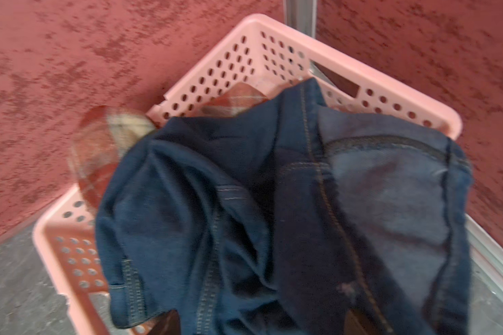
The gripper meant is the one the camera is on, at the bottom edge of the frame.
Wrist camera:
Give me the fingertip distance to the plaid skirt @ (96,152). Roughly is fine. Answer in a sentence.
I'd put it at 0.21 m.
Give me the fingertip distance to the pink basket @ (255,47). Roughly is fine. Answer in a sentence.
I'd put it at 0.31 m.
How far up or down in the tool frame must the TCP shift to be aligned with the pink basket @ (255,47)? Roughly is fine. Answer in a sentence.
The gripper should go 0.11 m up.
